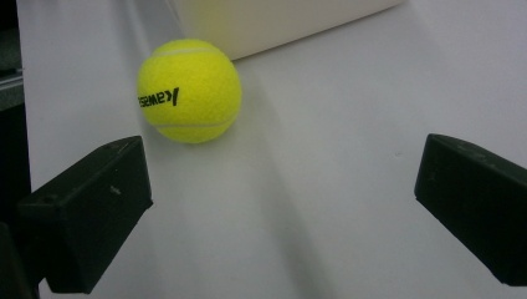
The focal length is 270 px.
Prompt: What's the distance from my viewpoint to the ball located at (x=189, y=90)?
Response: The camera is 15.2 cm from the ball located at (x=189, y=90).

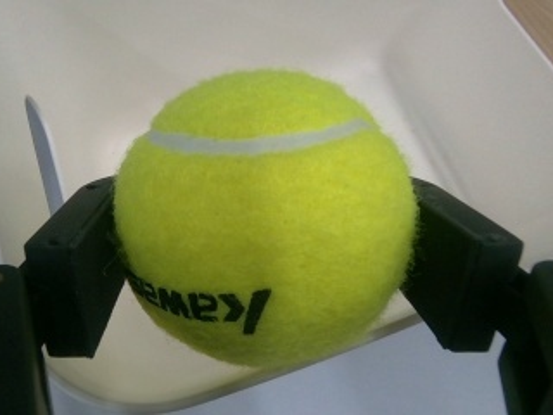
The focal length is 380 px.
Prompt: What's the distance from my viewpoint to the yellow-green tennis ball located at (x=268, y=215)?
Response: The camera is 6.5 cm from the yellow-green tennis ball located at (x=268, y=215).

